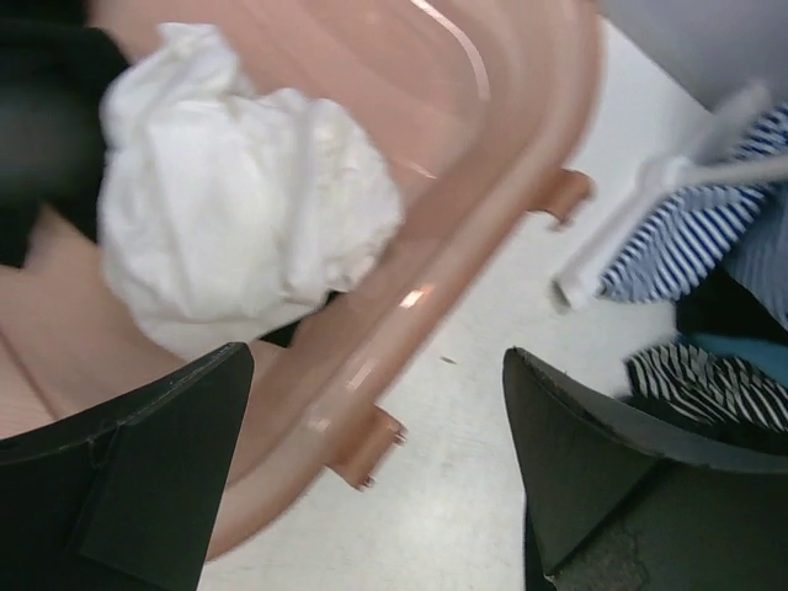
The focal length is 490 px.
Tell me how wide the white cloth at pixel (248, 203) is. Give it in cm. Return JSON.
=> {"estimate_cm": 14.5}
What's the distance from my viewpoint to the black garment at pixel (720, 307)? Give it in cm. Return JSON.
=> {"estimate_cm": 47.2}
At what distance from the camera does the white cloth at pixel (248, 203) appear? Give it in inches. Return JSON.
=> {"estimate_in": 8.9}
